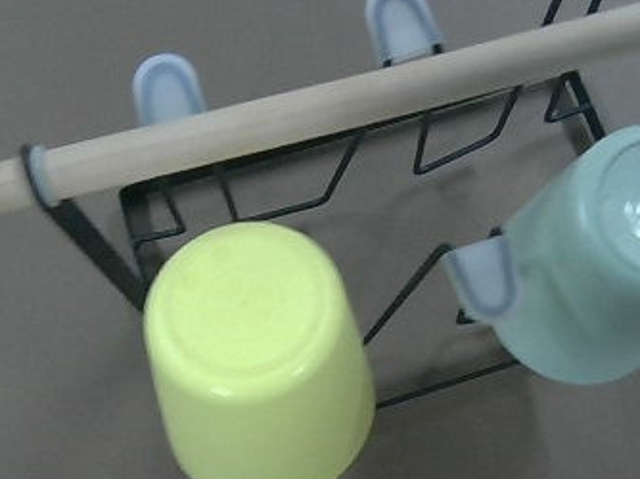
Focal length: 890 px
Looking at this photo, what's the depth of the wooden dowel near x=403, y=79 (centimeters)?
24.9
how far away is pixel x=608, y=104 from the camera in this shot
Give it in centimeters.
44.6
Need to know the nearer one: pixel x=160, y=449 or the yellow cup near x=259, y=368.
yellow cup near x=259, y=368
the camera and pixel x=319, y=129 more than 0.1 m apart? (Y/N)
Y.
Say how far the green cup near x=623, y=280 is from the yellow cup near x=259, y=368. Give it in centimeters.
10.8
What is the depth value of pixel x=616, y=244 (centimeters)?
25.3
